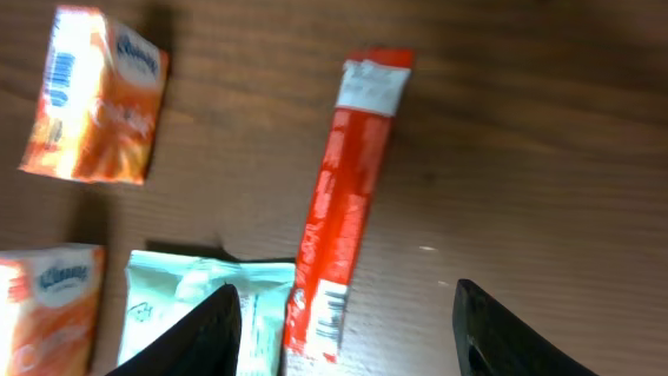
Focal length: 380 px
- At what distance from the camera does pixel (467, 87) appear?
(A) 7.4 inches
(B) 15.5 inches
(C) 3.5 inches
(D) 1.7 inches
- A
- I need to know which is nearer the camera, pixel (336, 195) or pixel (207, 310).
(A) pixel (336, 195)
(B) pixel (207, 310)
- B
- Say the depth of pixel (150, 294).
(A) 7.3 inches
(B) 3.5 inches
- A
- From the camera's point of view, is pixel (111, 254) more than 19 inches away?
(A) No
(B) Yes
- A
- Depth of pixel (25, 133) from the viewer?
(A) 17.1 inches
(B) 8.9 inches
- B
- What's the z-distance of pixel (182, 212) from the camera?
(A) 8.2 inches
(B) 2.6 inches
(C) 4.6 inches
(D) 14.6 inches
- A
